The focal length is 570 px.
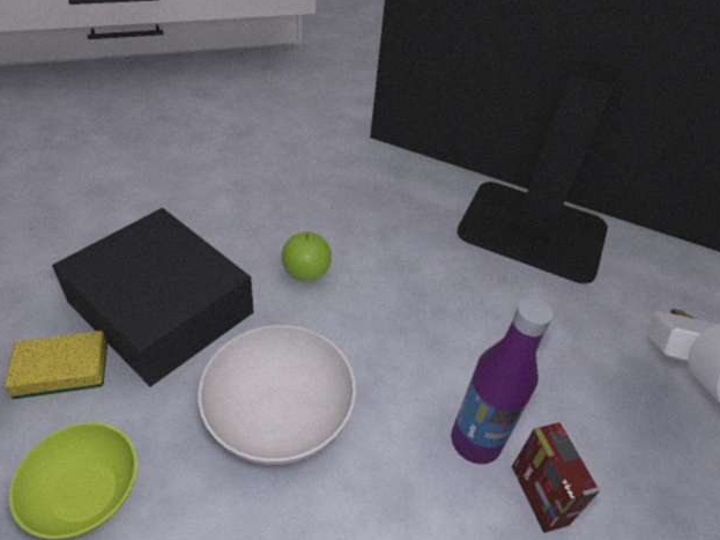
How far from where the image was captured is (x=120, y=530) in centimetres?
56.7

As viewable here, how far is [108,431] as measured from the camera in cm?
60.1

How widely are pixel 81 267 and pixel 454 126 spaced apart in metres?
0.559

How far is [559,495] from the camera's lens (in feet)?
1.821

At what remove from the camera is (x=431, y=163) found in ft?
3.415

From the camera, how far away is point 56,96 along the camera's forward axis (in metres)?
1.100

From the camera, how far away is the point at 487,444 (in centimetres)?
61.2

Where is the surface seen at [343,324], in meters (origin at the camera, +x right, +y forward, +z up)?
(-0.022, 0.766, -0.072)

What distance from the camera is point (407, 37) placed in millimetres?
806

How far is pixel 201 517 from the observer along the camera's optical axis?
58.1cm

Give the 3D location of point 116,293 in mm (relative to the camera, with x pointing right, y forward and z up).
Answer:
(-291, 678, -27)

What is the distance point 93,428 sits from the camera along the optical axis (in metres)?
0.601

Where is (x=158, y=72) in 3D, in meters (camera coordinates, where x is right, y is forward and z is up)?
(-0.429, 1.197, 0.422)
